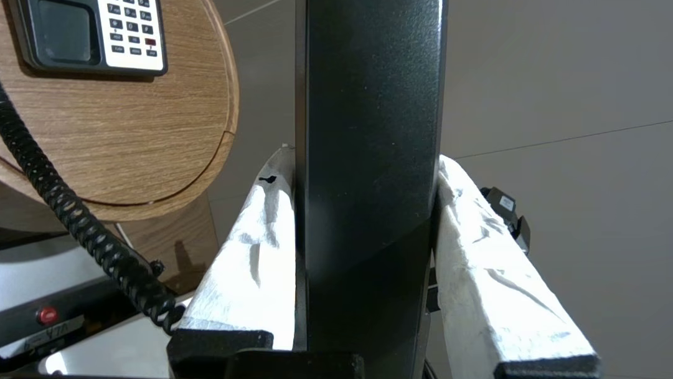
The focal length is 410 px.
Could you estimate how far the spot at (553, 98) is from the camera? 794 millimeters
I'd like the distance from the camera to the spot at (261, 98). 1168 millimeters
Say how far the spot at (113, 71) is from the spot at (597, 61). 801 millimeters
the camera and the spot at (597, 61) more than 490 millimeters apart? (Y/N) Y
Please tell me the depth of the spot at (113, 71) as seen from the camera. 434 millimeters
